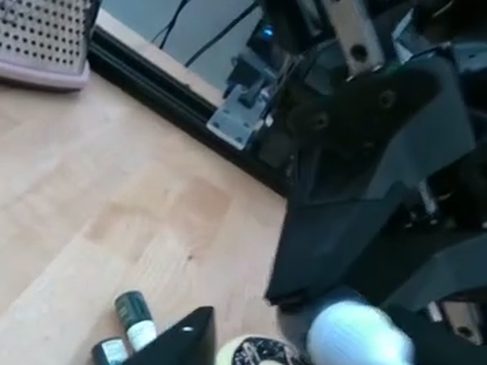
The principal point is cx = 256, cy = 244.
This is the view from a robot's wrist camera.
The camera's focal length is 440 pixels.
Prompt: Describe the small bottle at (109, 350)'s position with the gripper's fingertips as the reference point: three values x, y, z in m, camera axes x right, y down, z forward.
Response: (-0.095, 0.042, 0.143)

